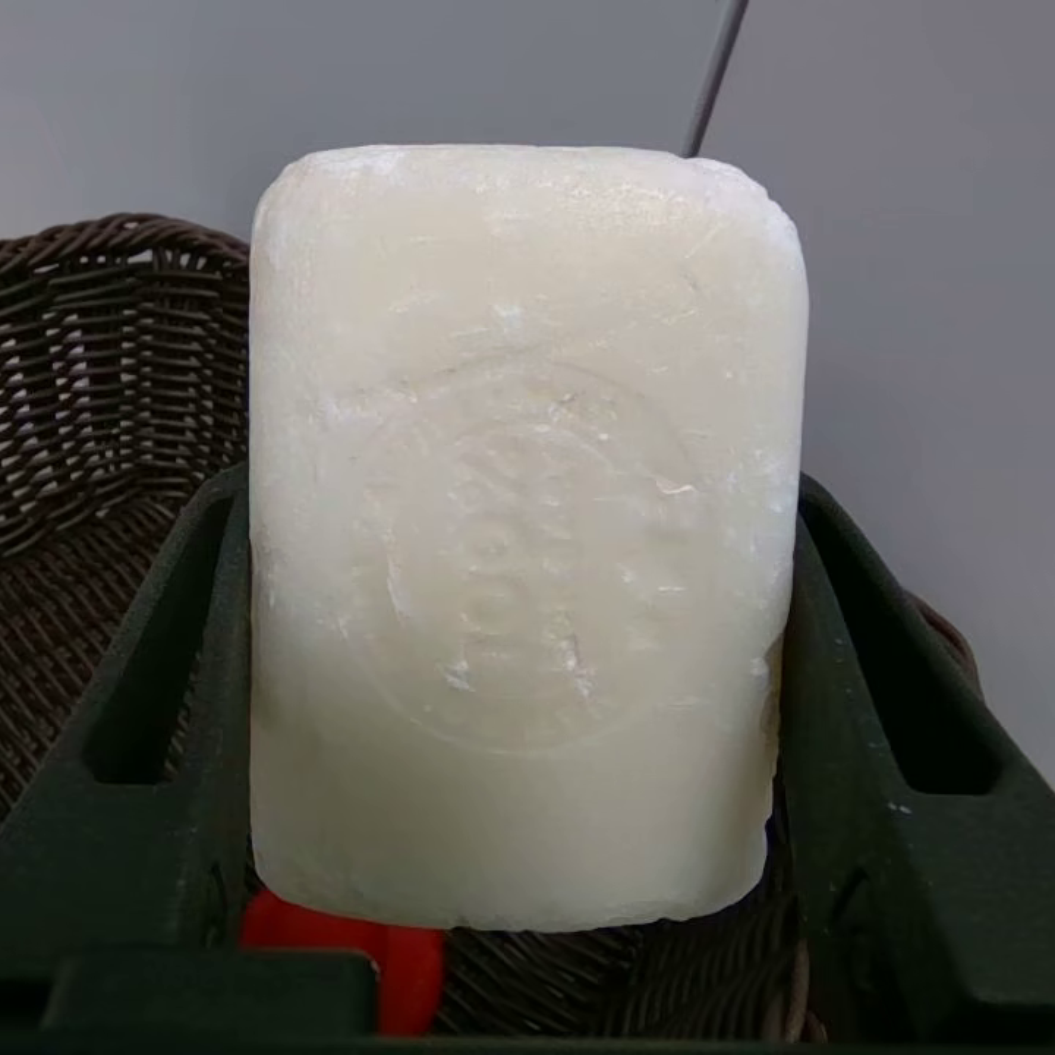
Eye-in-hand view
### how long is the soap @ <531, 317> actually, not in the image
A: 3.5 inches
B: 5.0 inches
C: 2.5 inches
A

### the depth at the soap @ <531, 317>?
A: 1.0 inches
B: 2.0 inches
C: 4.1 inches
C

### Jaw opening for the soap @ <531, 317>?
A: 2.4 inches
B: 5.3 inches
A

